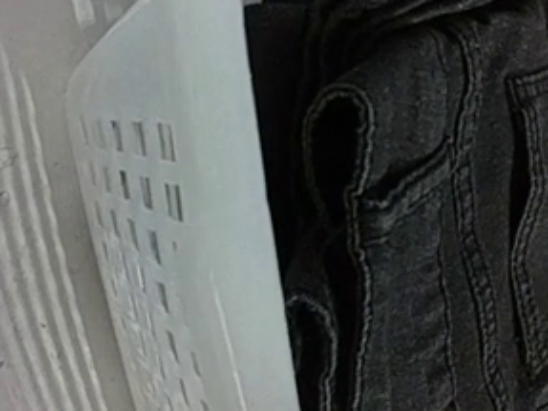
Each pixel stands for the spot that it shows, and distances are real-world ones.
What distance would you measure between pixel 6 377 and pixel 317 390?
8.5 cm

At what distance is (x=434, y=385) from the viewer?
19.2cm

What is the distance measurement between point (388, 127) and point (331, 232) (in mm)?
29

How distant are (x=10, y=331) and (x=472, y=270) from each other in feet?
0.48

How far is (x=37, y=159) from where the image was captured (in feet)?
0.56

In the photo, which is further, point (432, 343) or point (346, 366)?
point (432, 343)

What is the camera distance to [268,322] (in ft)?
0.28

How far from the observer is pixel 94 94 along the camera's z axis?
0.521 ft

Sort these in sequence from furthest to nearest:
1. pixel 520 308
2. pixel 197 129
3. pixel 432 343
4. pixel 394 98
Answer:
pixel 520 308 > pixel 432 343 > pixel 394 98 > pixel 197 129

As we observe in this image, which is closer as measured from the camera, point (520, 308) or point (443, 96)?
point (443, 96)

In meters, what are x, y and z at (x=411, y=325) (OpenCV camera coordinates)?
(0.039, 0.034, 0.180)

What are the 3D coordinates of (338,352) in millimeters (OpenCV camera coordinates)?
(16, 37, 159)

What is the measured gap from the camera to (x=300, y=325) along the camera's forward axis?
0.501 ft

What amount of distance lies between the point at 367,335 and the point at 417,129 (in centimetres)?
5.5

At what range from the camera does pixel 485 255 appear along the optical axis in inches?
8.66

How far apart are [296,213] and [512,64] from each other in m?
0.12

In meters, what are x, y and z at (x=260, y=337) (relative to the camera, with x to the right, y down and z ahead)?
(-0.002, 0.017, 0.085)

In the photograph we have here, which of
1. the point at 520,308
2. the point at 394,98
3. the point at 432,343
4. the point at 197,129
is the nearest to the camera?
the point at 197,129

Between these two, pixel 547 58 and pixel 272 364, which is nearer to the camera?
pixel 272 364

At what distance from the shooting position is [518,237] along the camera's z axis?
0.771 feet

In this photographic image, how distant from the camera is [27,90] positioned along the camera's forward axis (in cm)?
16.7

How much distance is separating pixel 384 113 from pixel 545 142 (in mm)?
118

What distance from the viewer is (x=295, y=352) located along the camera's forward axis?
0.517 feet
